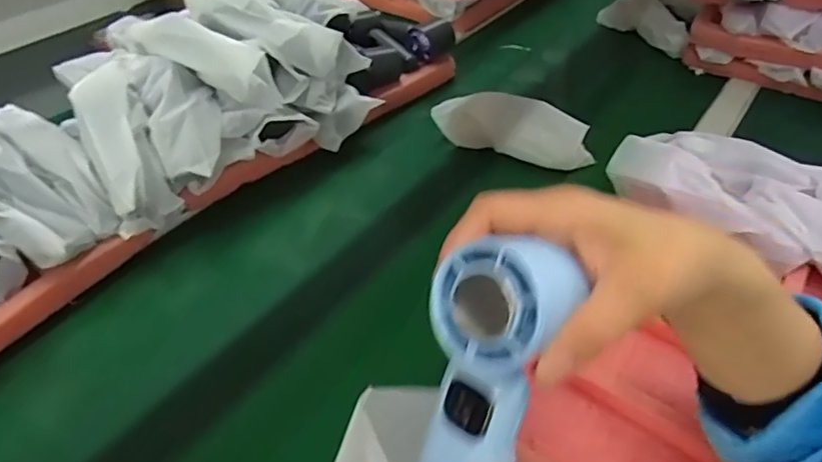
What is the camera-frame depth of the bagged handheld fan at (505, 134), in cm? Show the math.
Edges: (431, 113), (591, 154)
True size across the line of sight ~ 19.8 cm
Size in the image = sqrt((591 - 431)**2 + (154 - 113)**2) = 165 px
Focal length ~ 580 px
Distance = focal length * true size / size in the image = 580 * 19.8 / 165 = 69.6 cm
